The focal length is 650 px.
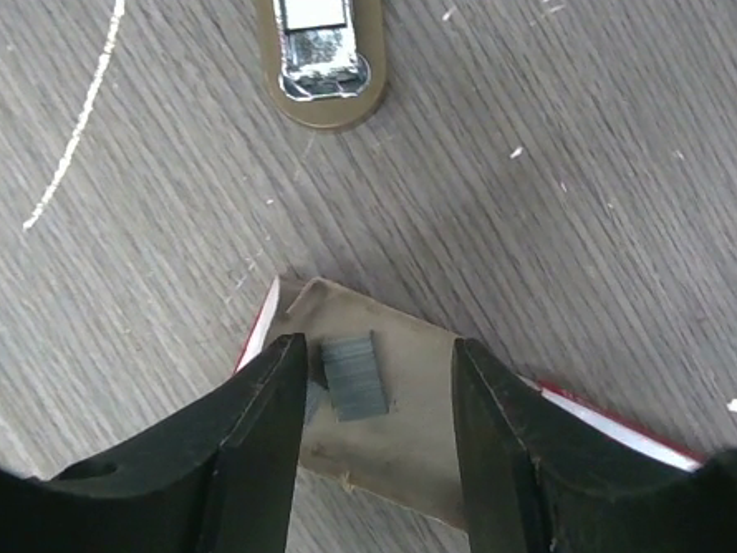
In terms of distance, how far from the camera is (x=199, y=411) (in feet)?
0.327

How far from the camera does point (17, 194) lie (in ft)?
0.518

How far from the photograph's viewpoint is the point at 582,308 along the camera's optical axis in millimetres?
151

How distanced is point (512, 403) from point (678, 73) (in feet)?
0.300

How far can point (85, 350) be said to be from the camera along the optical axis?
6.35 inches

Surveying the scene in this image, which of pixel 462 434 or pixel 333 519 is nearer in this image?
pixel 462 434

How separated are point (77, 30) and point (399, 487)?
0.133 metres

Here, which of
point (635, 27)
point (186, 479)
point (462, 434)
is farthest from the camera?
point (635, 27)

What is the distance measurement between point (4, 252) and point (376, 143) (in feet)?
0.310

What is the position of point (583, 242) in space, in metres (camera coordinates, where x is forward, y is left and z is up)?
(0.150, -0.050, 0.008)

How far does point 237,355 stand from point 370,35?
8.0 cm

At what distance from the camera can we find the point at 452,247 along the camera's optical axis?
15.2cm

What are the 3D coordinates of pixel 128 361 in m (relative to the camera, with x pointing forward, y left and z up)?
(0.161, 0.059, -0.021)

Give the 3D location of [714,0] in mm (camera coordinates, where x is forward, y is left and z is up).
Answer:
(141, -77, 61)

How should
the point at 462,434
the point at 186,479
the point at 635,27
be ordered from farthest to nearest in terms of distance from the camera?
the point at 635,27
the point at 462,434
the point at 186,479

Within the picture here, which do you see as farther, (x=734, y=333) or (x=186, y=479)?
(x=734, y=333)

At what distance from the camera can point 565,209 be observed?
0.489 feet

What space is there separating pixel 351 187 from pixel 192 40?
0.164ft

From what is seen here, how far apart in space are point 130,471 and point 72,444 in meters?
0.104

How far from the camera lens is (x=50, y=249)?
15.9 cm

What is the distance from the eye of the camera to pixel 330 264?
15.4cm

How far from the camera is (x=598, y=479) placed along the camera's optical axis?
69mm
